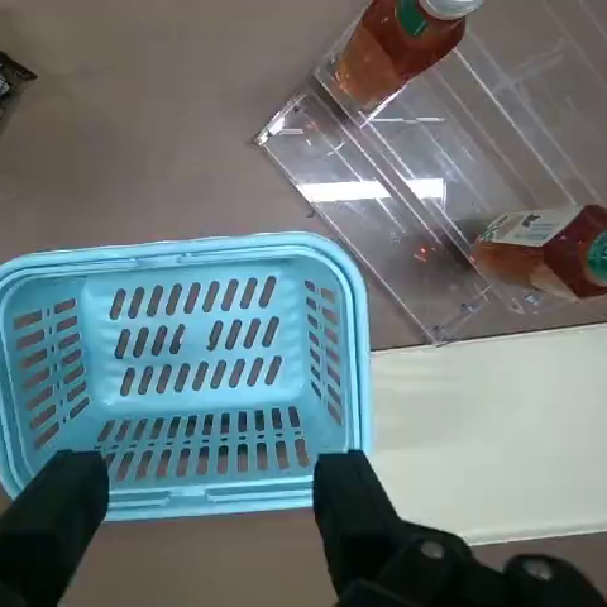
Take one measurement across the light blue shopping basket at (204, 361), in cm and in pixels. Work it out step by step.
Actual span ≈ 23.3 cm
Opposite edges: (163, 243), (183, 515)
Span in pixels = √((183 - 163)² + (515 - 243)²) = 273 px
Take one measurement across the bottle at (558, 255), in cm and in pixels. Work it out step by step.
Actual span ≈ 6.9 cm
Opposite edges: (555, 209), (562, 296)
Span in pixels = √((562 - 555)² + (296 - 209)²) = 87 px
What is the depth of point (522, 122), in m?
0.54
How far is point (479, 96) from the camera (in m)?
0.53
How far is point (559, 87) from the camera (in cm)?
52.9
